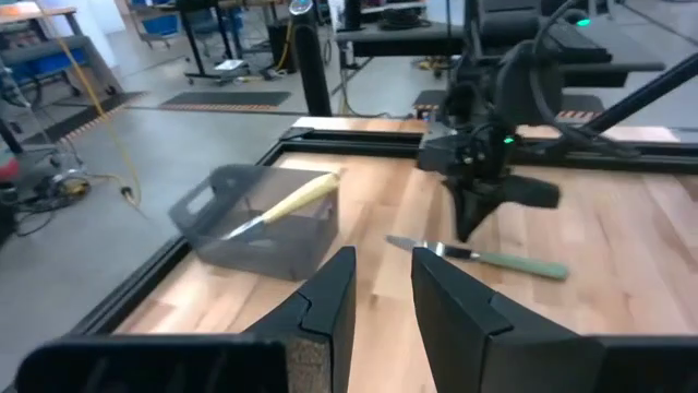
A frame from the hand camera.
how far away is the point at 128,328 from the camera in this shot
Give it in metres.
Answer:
0.400m
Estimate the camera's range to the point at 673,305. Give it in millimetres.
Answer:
358mm
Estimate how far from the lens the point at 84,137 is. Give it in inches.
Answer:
133.0in
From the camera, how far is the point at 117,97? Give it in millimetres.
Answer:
4304mm
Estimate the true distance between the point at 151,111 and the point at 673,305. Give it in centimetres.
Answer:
435.2cm
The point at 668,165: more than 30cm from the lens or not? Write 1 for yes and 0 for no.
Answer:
1
